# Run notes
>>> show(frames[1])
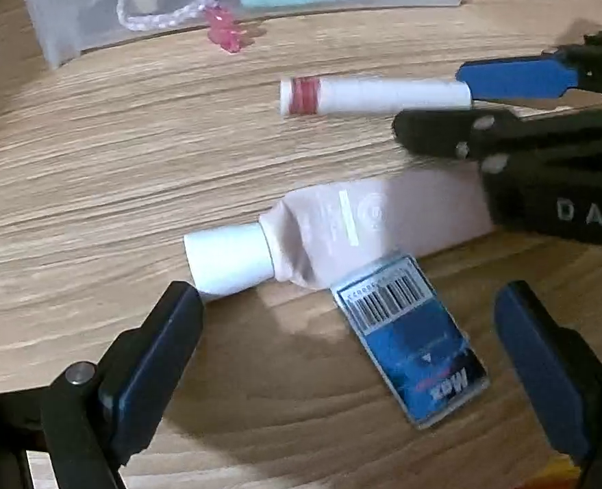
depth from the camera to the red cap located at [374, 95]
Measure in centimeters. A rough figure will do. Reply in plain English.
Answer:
I'd estimate 16 cm.
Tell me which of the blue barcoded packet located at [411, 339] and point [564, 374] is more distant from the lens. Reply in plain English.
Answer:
I'd go with the blue barcoded packet located at [411, 339].
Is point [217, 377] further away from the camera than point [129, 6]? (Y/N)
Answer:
N.
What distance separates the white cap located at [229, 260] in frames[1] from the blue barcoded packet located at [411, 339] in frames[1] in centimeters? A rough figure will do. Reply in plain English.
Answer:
approx 6 cm
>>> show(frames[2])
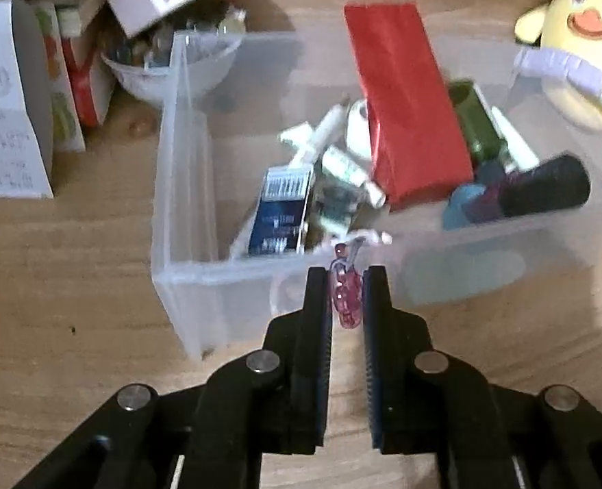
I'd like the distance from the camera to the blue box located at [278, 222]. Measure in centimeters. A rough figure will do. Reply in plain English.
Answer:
Around 20 cm.
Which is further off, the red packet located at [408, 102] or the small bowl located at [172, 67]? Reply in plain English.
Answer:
It's the red packet.
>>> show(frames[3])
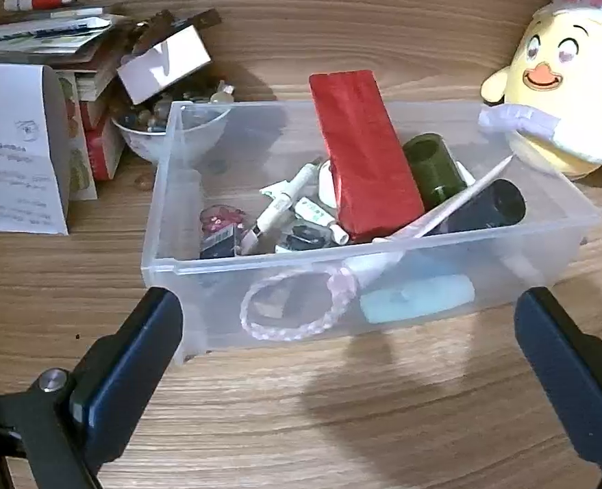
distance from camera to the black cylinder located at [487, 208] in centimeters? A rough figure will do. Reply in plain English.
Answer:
Somewhere near 22 cm.
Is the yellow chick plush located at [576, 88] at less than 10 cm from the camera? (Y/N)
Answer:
N.
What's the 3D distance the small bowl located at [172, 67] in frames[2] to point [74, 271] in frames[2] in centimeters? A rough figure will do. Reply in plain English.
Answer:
It comes to 12 cm.
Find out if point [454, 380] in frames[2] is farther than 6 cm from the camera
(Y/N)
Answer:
Y.
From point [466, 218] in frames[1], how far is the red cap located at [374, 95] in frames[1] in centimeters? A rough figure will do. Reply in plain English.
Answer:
Straight line: 6 cm.
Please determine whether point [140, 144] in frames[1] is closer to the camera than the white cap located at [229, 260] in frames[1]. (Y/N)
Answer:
N.
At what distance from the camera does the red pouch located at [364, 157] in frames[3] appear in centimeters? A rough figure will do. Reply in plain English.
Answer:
28 cm, roughly.
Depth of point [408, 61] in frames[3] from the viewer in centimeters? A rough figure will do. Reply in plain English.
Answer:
Approximately 40 cm.
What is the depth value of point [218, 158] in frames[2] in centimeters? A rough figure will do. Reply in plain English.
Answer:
I'd estimate 27 cm.
